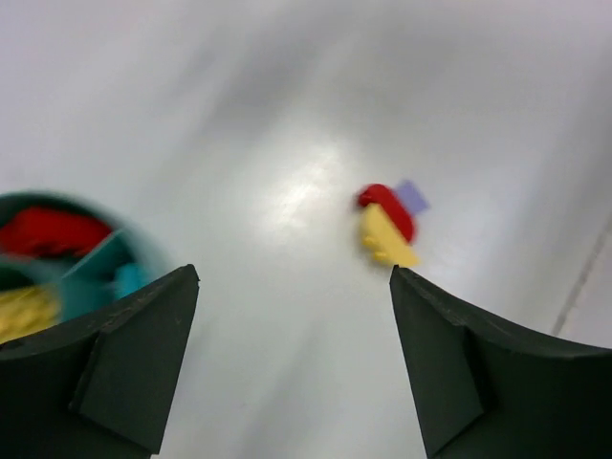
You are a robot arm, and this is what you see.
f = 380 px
**I need the depth offset of point [214, 127] relative to point [54, 335], please.**
Around 25.6 cm

**What's the range from the camera to point [276, 289]?**
Around 32.6 cm

**please estimate depth for point [336, 308]**
Around 33.0 cm

**Report the point-to-point distance between point [276, 289] and point [2, 173].**
Around 25.0 cm

**How far does the camera sit from point [51, 119]?**
Around 32.2 cm

**camera to point [170, 76] distance pls**
Around 34.0 cm

**Point [214, 127] is how far from point [54, 335]?**
Around 28.3 cm

